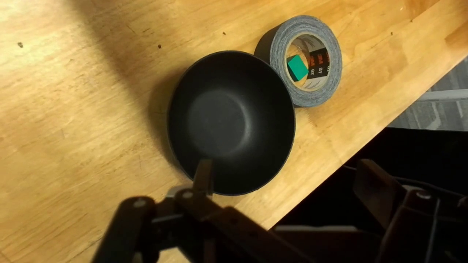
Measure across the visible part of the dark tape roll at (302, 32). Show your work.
Actual size: about 12.8 cm
Edges: (279, 25), (333, 92)
Size in pixels = sqrt((333 - 279)^2 + (92 - 25)^2) = 86 px
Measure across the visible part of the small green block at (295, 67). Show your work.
Actual size: about 3.5 cm
Edges: (290, 57), (302, 78)
Size in pixels = sqrt((302 - 290)^2 + (78 - 57)^2) = 24 px
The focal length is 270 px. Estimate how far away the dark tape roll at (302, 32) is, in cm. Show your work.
Distance = focal length * actual size / size in pixels = 270 * 12.8 / 86 = 40.2 cm
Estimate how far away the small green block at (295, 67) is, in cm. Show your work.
Distance = focal length * actual size / size in pixels = 270 * 3.5 / 24 = 39.4 cm
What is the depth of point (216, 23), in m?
0.369
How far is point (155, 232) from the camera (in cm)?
11.0
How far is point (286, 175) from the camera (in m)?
0.433
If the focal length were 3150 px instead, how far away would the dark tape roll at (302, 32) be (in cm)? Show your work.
Distance = focal length * actual size / size in pixels = 3150 * 12.8 / 86 = 468.8 cm
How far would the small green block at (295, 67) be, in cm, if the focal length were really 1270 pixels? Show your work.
Distance = focal length * actual size / size in pixels = 1270 * 3.5 / 24 = 185.2 cm
